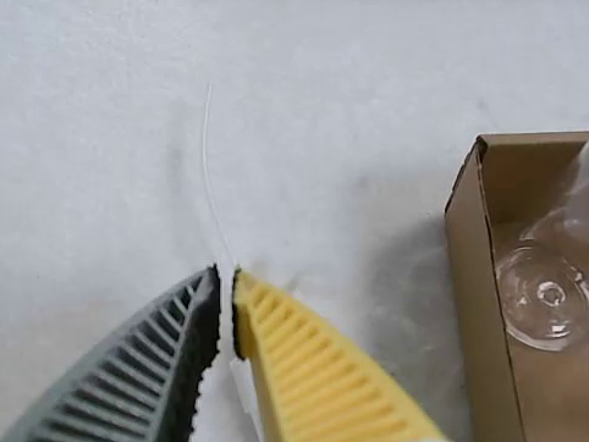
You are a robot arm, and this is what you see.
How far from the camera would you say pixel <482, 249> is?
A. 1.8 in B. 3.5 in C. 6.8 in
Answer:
C. 6.8 in
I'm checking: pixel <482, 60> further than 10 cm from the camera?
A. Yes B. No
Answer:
A. Yes
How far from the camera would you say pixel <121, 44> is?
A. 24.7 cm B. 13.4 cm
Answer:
A. 24.7 cm
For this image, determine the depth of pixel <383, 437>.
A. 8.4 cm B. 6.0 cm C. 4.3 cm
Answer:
A. 8.4 cm
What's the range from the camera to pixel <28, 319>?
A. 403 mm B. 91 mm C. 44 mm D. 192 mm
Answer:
D. 192 mm
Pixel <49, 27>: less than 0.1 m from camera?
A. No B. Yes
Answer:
A. No
